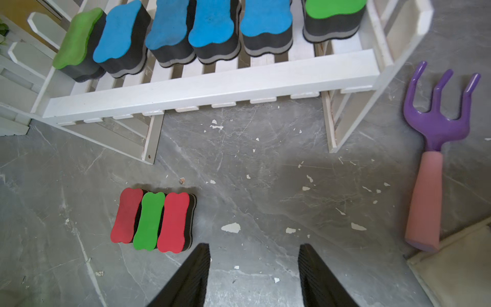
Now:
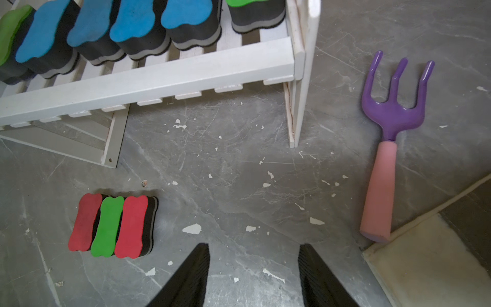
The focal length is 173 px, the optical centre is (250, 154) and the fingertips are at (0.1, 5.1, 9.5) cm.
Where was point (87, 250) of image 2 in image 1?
[129, 242]
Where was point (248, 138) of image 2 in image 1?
[286, 141]
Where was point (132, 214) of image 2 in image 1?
[174, 210]
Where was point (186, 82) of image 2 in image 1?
[267, 88]
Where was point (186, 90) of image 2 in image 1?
[263, 96]
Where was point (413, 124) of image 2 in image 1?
[459, 135]
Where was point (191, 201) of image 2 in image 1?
[230, 200]
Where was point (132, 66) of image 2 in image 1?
[202, 69]
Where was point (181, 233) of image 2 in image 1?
[220, 231]
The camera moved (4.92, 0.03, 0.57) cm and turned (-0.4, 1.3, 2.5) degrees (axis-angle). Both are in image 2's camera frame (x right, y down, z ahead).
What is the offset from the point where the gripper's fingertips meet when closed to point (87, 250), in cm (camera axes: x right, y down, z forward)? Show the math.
Match in image 1: (129, 242)
Lens distortion: small
Corrected for the turn = (129, 242) rotated by (0.4, -1.3, -2.5) degrees = (128, 247)
Parallax in x = 128 − 87 = 41 px
Pixels from centre = 128 − 250 = -122 px
Depth = (focal length × move right − pixels from centre × move ahead) / parallax = (173 × 4.92 − (-122) × 0.57) / 41 = (851.16 − (-69.54)) / 41 = 920.7 / 41 = 22.5 cm
Right of the camera ≈ -21.4 cm
Down from the camera ≈ 11.7 cm
Offset = (right, down, depth) − fingertips = (-21.4, 11.7, 22.5) − (0.1, 5.1, 9.5) = (-21.5, 6.6, 13.0) cm
Would closing now pinch that exact spot? no
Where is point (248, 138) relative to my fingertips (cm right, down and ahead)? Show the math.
Match in image 1: (286, 141)
Lens distortion: small
Corrected for the turn = (286, 141) rotated by (0.4, -1.3, -2.5) degrees = (281, 138)
Parallax in x = 281 − 248 = 33 px
Pixels from centre = 281 − 250 = 31 px
Depth = (focal length × move right − pixels from centre × move ahead) / parallax = (173 × 4.92 − 31 × 0.57) / 33 = (851.16 − 17.67) / 33 = 833.49 / 33 = 25.3 cm
Right of the camera = (x − centre x) × depth / focal length = (248 − 250) × 25.3 / 173 = -0.3 cm
Down from the camera = (y − centre y) × depth / focal length = (138 − 154) × 25.3 / 173 = -2.3 cm
Offset = (right, down, depth) − fingertips = (-0.3, -2.3, 25.3) − (0.1, 5.1, 9.5) = (-0.4, -7.4, 15.8) cm
Would closing now pinch that exact spot? no
